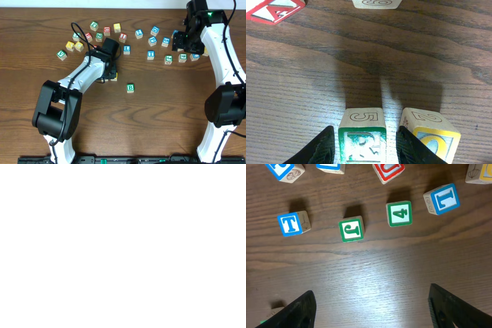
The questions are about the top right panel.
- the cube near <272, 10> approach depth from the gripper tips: 0.029 meters
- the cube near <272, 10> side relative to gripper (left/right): left
